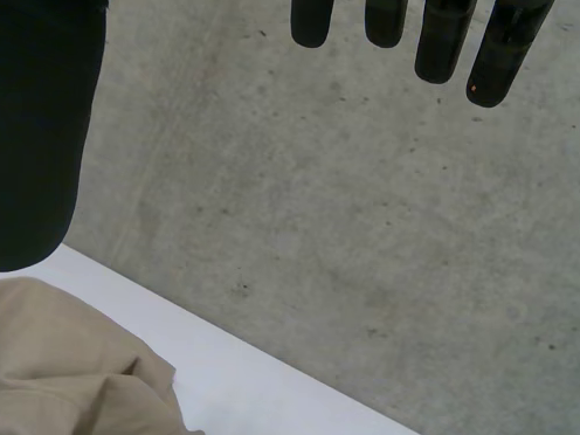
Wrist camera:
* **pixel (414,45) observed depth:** 24 in.
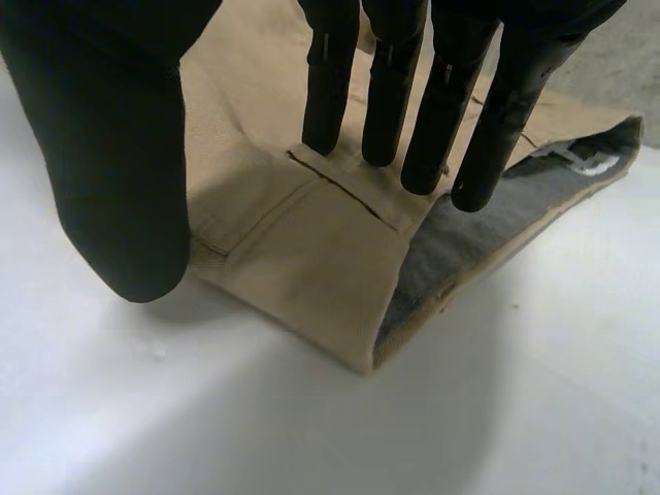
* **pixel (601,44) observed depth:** 20 in.
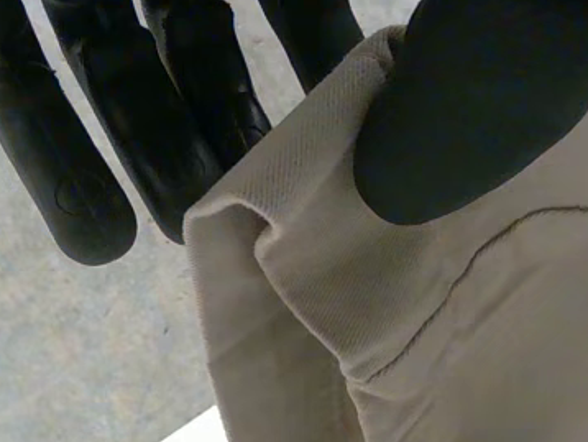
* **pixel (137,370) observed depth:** 27 in.
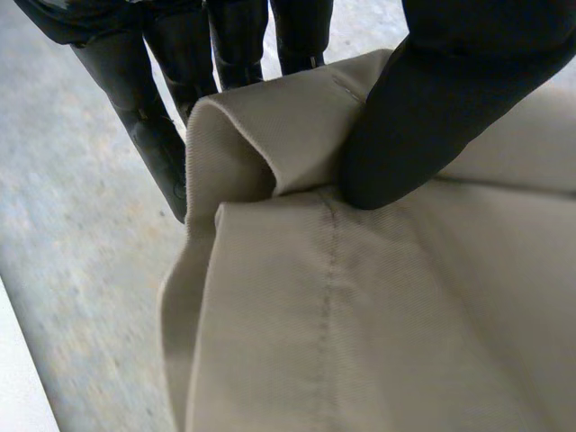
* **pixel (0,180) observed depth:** 28 in.
